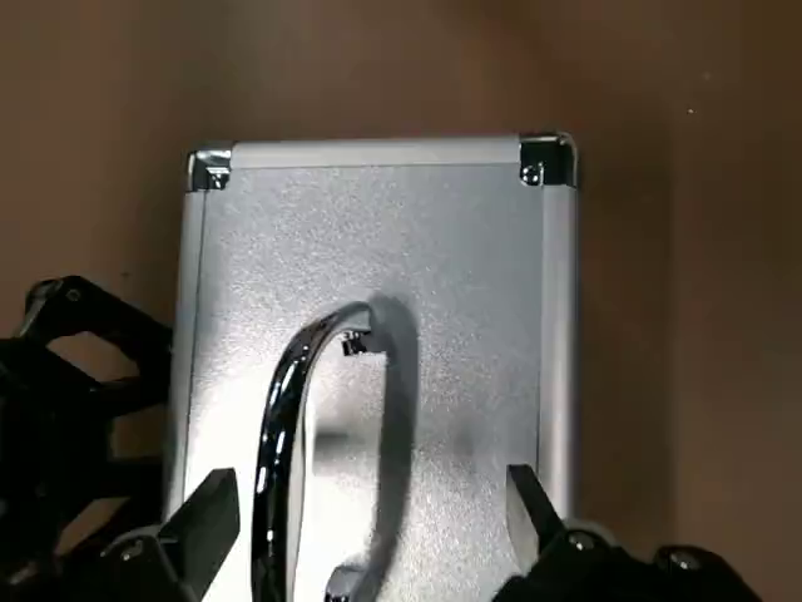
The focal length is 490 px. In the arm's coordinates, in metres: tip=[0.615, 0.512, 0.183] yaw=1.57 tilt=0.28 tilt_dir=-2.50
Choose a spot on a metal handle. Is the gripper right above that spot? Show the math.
Metal handle: pixel (288, 439)
Spot straight below the gripper: (387, 461)
Gap right in the image ≈ -0.017 m
Gap up in the image ≈ 0.014 m
Image right, in the arm's axes = (cos(yaw), sin(yaw)) = (cos(1.57), sin(1.57)) = (0.001, 1.000)
Image up, in the arm's axes = (-sin(yaw), cos(yaw)) = (-1.000, 0.001)
Move = gap right × image right + gap up × image up = -0.017 × (0.001, 1.000) + 0.014 × (-1.000, 0.001) = (-0.014, -0.017) m
Target = tip + move = (0.615, 0.512) + (-0.014, -0.017) = (0.601, 0.495) m
Length of the move = √((-0.014)² + (-0.017)²) = 0.022 m
Lined up (within 0.02 m)? 0.022 ≥ 0.02, so no
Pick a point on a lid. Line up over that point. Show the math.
Lid: pixel (377, 353)
Spot straight below the gripper: (387, 461)
Gap right in the image ≈ -0.003 m
Gap up in the image ≈ 0.038 m
Image right, in the arm's axes = (cos(yaw), sin(yaw)) = (cos(1.57), sin(1.57)) = (0.001, 1.000)
Image up, in the arm's axes = (-sin(yaw), cos(yaw)) = (-1.000, 0.001)
Move = gap right × image right + gap up × image up = -0.003 × (0.001, 1.000) + 0.038 × (-1.000, 0.001) = (-0.038, -0.003) m
Target = tip + move = (0.615, 0.512) + (-0.038, -0.003) = (0.577, 0.509) m
Length of the move = √((-0.038)² + (-0.003)²) = 0.038 m
Already lined up (within 0.02 m)? 0.038 ≥ 0.02, so no
